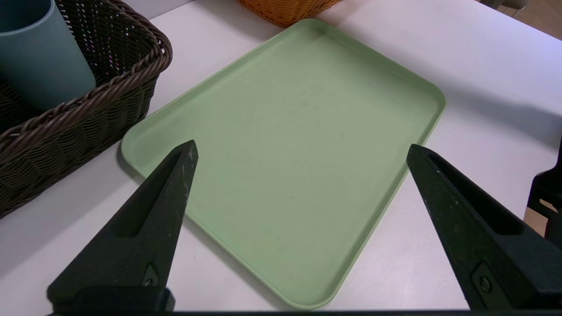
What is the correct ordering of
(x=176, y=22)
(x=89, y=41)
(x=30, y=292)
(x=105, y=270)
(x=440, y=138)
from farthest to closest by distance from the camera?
(x=176, y=22)
(x=440, y=138)
(x=89, y=41)
(x=30, y=292)
(x=105, y=270)

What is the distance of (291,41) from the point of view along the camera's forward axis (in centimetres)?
45.5

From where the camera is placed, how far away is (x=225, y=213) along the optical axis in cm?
28.5

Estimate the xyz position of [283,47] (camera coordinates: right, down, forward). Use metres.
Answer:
(0.004, -0.173, 0.444)

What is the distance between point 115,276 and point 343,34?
487 millimetres

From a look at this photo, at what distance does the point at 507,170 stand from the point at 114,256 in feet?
1.500

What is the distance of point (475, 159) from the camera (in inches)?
14.75

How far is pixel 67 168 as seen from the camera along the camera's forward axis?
276 millimetres

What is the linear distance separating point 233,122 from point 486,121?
1.222 ft

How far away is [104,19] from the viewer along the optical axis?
29.5 centimetres

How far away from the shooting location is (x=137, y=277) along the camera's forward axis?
2.71 inches

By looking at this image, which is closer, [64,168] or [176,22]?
[64,168]

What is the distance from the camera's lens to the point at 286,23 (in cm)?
46.7

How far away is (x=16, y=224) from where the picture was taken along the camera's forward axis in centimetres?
25.3

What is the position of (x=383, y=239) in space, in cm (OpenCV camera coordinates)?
(10.8, 8.5, 29.5)

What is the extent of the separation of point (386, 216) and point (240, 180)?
6.48 inches

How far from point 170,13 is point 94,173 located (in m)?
0.301

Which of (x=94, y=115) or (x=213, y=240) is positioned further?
(x=213, y=240)

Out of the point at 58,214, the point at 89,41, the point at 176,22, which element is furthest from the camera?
the point at 176,22

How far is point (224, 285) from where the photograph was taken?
25.0cm

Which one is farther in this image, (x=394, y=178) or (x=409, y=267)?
(x=394, y=178)

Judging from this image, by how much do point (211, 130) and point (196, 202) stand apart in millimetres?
93

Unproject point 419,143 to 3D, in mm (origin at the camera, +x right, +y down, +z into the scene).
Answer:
(182, -19, 371)
